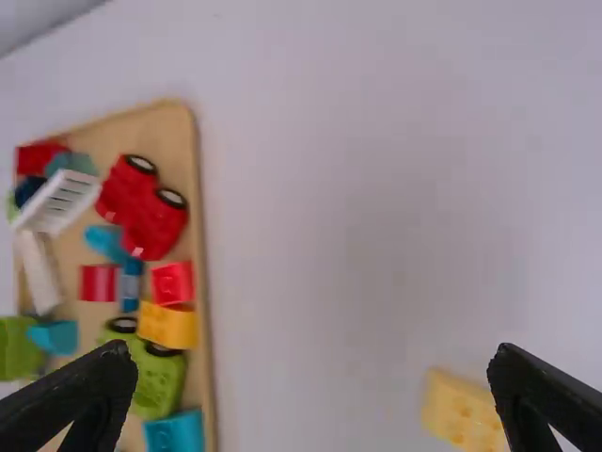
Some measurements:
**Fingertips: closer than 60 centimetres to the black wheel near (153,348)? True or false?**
true

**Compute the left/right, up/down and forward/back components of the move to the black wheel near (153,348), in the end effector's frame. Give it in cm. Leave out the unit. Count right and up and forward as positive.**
[-13.3, -15.5, 16.5]

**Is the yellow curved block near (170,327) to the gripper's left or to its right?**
left

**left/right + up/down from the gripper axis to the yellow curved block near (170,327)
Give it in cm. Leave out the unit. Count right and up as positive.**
[-11.3, -12.9]

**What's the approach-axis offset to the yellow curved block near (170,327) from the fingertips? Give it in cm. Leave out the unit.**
16.2

